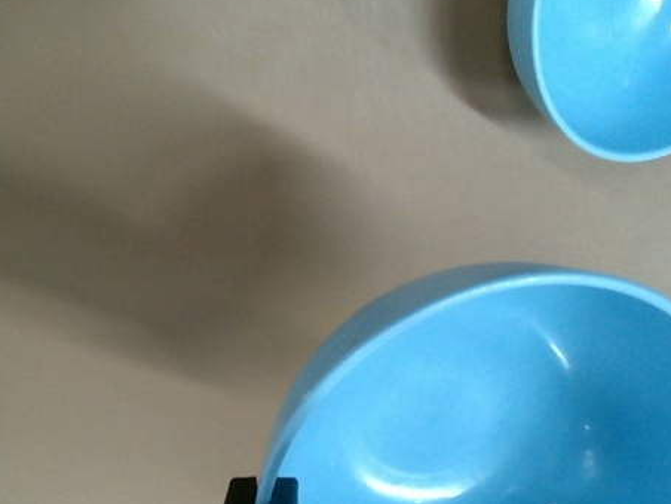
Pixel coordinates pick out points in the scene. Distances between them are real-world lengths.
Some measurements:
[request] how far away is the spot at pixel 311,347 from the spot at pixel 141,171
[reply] about 13.7 cm
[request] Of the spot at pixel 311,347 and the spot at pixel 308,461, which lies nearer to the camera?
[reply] the spot at pixel 308,461
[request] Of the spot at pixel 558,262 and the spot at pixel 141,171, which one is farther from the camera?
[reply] the spot at pixel 558,262
